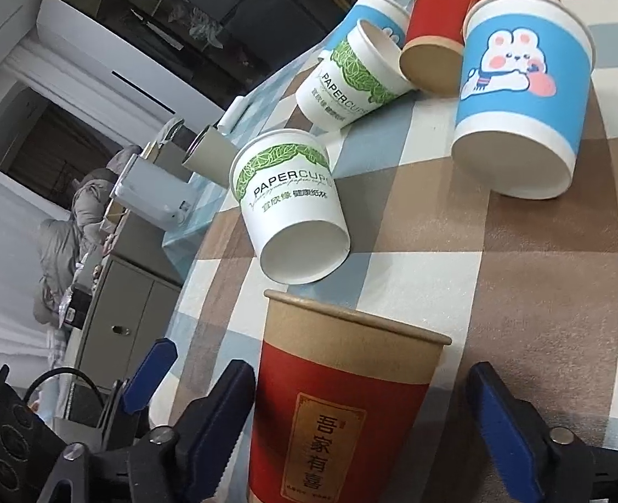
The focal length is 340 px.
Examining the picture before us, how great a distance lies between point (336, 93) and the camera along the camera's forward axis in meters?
0.242

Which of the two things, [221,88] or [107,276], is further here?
[221,88]

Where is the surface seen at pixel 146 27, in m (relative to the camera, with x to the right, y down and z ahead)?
(-1.385, -1.814, 2.049)

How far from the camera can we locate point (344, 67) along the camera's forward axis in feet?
0.743

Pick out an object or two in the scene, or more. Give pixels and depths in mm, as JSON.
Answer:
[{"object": "blue rabbit cup", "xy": [522, 89], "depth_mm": 98}]

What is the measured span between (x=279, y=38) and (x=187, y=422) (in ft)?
7.487

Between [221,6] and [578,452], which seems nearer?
[578,452]

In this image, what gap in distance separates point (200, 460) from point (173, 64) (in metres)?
3.101

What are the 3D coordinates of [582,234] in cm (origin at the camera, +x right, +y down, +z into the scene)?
(11.4, -1.0, 10.7)

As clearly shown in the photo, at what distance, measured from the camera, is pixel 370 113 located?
27.0cm

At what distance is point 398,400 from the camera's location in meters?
0.096

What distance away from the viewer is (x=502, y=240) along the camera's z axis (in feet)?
0.449

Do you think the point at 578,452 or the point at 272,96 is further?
the point at 272,96

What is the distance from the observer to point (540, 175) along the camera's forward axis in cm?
11.2

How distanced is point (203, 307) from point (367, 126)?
0.234 metres

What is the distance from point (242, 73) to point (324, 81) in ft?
8.496

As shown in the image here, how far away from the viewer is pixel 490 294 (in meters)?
0.130

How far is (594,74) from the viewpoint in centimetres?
12.6
